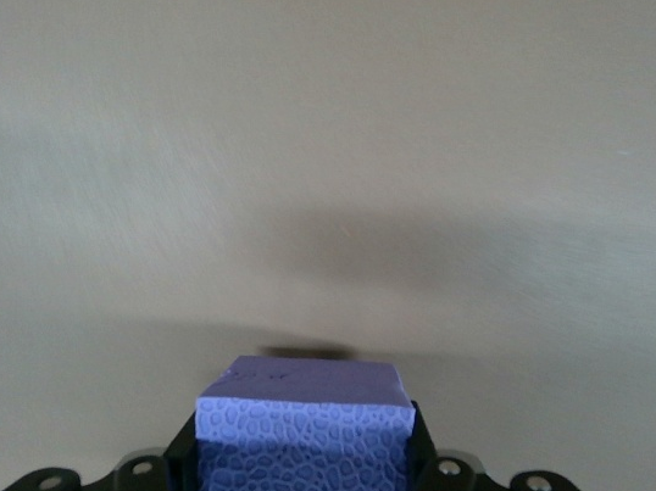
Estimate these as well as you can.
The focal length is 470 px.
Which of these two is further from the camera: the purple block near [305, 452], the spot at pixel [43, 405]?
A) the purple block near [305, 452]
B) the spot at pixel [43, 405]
B
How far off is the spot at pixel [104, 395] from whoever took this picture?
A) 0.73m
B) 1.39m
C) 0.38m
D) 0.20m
D
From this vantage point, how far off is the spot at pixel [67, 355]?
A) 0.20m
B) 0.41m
A
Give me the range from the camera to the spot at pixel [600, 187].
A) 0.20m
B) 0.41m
A
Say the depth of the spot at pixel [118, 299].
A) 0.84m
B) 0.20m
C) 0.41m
B
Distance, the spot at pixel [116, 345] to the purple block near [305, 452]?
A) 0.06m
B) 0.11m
B
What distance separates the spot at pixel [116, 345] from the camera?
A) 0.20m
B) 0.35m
A
